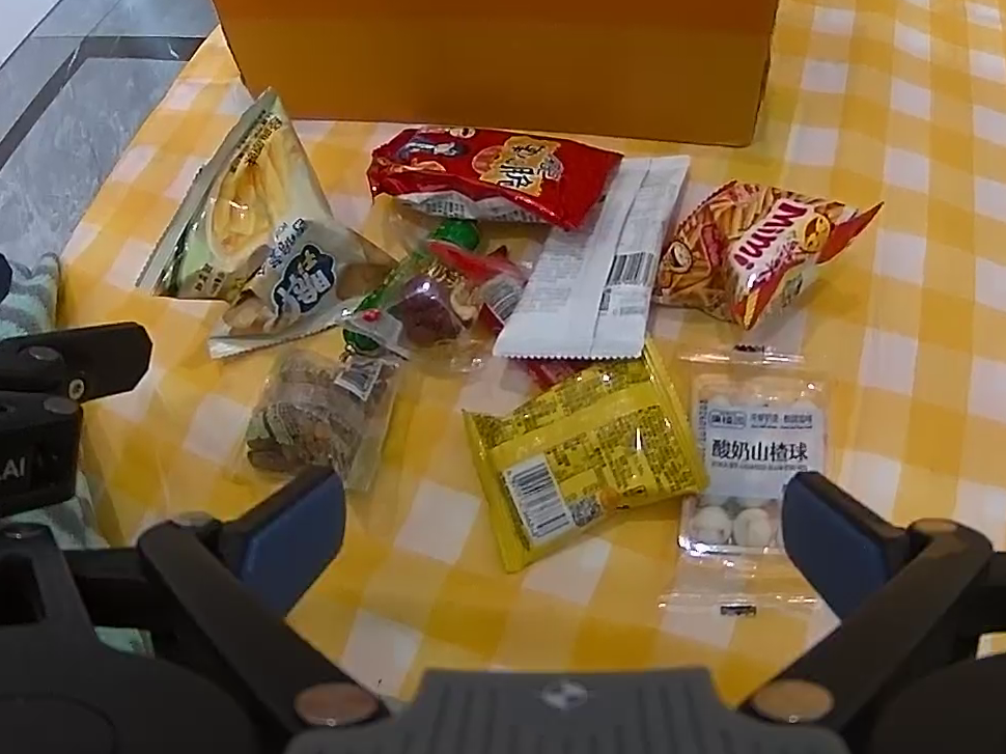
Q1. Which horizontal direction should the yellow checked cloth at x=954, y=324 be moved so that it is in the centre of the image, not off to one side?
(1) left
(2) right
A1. 1

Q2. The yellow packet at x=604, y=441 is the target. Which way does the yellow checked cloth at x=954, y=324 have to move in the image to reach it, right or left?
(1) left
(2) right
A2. 1

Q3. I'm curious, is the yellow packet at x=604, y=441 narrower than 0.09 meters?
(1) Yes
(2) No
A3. 1

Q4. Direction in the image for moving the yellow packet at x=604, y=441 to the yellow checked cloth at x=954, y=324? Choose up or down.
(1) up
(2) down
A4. 1

